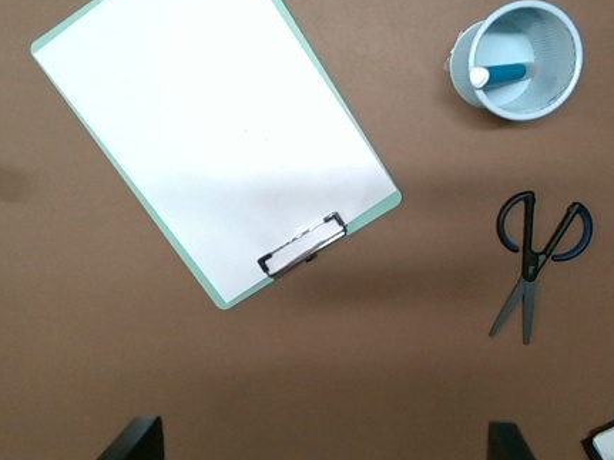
### Is the blue marker right of the gripper or left of it?
Right

### From this vantage point, how far off is the blue marker? In cm, please.
Approx. 41 cm

